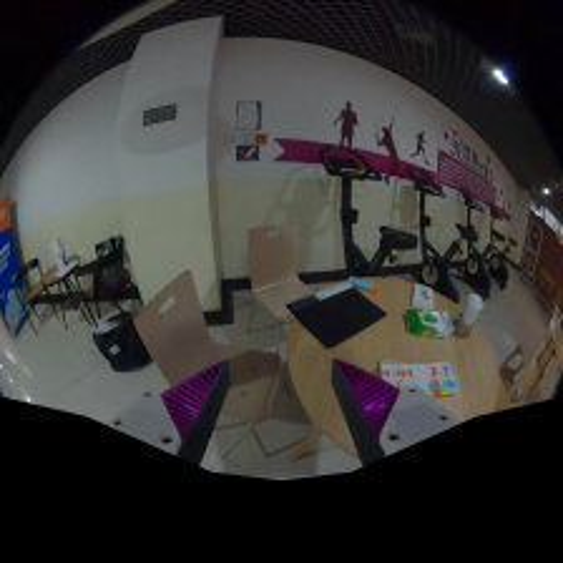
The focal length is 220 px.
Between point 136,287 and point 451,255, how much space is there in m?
3.222

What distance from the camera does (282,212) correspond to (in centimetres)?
207.8

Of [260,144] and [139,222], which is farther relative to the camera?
[260,144]

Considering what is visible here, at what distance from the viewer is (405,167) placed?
2.036 metres

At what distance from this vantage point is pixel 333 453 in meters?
0.890

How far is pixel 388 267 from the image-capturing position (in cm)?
268.1

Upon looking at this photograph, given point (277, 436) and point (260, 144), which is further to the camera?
point (260, 144)

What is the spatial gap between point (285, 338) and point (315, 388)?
3.972 ft

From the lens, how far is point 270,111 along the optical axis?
4.943ft

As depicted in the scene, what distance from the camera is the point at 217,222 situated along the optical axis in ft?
6.084

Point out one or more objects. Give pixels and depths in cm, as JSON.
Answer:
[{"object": "dark folder", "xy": [330, 317], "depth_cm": 76.7}, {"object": "colourful sheet", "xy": [418, 378], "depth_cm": 51.1}, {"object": "wooden table", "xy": [317, 370], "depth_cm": 58.0}]

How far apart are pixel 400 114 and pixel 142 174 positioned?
264.8 centimetres

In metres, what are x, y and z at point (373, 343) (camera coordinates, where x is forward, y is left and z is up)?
(0.669, -0.305, -0.208)

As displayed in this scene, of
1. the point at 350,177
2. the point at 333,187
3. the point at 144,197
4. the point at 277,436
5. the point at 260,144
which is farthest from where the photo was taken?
the point at 333,187

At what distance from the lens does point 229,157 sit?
1.673 m

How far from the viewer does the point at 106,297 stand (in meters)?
1.664

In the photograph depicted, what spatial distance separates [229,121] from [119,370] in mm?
2218

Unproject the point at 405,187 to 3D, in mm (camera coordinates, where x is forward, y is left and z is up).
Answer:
(2178, -1503, 1131)
